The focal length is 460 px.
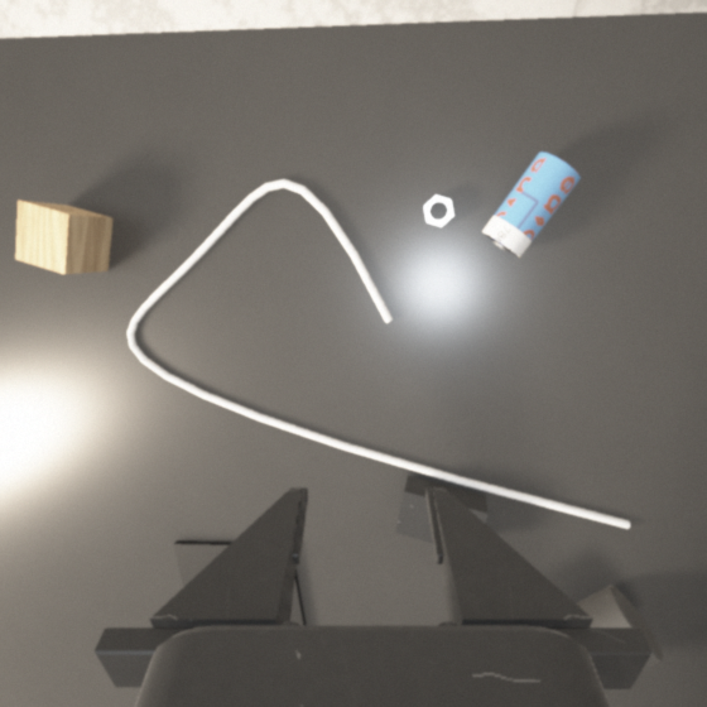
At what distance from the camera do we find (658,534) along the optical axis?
0.293m

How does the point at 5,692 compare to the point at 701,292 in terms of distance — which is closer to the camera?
the point at 701,292

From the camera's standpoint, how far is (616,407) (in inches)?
11.07

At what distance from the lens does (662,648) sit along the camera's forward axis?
30.9cm

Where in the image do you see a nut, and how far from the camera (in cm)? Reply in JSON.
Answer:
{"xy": [432, 203], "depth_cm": 27.1}

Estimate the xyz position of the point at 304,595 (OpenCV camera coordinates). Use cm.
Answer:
(-3.9, 19.4, 36.6)

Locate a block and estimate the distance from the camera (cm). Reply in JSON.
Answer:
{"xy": [62, 237], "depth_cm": 29.8}

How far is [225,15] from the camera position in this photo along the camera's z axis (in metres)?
1.072

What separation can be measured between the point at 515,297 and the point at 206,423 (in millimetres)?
241

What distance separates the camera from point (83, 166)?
1.070ft

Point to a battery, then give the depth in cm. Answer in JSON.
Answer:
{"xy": [532, 203], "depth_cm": 24.3}

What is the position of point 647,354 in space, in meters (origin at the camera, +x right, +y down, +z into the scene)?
(0.174, 0.000, 0.271)

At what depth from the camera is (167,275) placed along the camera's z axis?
33.0 centimetres

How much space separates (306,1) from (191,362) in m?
1.052

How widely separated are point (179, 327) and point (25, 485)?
0.739 feet

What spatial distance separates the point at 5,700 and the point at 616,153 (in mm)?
739

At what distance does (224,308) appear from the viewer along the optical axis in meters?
0.326

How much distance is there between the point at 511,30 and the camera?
0.250m

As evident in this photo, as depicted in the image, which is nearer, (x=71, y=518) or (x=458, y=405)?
(x=458, y=405)

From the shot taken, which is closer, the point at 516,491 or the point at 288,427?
the point at 516,491
